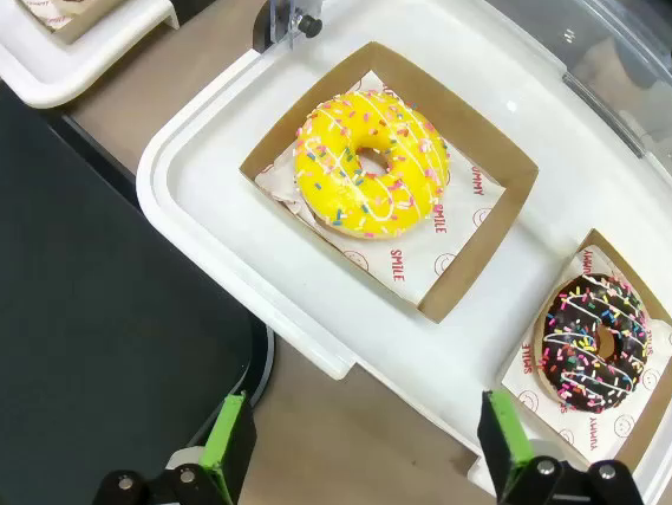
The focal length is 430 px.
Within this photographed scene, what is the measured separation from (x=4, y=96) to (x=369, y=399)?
1.216 feet

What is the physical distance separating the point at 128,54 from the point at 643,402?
1.578 feet

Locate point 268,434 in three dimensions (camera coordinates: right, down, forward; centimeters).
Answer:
(-4.1, 10.9, 23.8)

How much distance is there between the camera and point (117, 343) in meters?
0.238

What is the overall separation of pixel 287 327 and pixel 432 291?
0.091 m

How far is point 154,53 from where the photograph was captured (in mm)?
281

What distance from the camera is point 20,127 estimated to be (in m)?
0.257

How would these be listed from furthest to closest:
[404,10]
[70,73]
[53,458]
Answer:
[404,10], [70,73], [53,458]

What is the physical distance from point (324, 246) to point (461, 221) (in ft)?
0.299

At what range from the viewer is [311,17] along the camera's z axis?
24.4 centimetres

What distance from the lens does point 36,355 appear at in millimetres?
229

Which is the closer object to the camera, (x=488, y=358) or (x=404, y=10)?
(x=488, y=358)

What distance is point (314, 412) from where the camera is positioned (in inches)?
9.61

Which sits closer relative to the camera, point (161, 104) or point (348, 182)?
point (348, 182)

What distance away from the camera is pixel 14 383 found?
8.76 inches

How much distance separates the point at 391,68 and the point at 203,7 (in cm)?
16.5

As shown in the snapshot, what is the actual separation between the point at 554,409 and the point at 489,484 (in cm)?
7.3

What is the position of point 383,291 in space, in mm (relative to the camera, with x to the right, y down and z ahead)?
(29, 24, 256)

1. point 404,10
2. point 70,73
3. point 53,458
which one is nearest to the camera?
point 53,458

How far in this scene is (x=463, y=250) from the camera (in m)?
0.263

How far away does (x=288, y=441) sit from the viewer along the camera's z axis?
0.783ft

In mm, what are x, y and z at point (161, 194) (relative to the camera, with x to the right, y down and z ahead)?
(-104, -35, 237)

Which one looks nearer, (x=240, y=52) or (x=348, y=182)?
(x=348, y=182)
